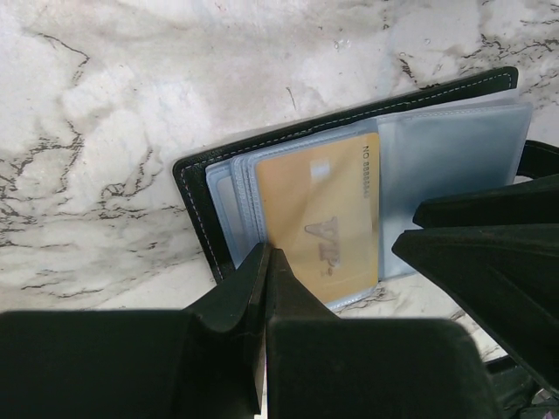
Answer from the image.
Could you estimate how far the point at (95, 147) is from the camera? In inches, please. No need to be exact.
about 5in
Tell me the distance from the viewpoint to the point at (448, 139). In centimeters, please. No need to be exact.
about 15cm
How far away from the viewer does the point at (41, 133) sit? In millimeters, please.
about 116mm
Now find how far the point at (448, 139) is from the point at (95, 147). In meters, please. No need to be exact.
about 0.15m
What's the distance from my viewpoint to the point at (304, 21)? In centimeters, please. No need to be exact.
about 12cm
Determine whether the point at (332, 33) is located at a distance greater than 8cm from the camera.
yes
